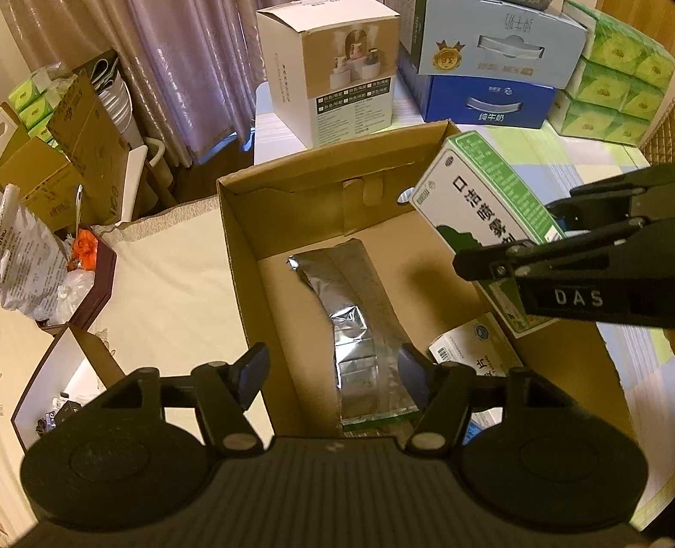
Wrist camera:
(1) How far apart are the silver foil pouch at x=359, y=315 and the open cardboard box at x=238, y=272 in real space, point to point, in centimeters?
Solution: They're about 10.0 cm apart.
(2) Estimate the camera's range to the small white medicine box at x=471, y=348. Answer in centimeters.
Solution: That's 25.5 cm.
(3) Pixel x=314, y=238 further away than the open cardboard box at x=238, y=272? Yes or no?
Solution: yes
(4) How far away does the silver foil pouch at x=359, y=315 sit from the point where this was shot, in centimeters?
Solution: The depth is 25.6 cm.
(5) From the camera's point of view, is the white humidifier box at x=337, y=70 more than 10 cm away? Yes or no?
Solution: yes
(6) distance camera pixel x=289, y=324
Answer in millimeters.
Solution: It's roughly 320 mm from the lens.
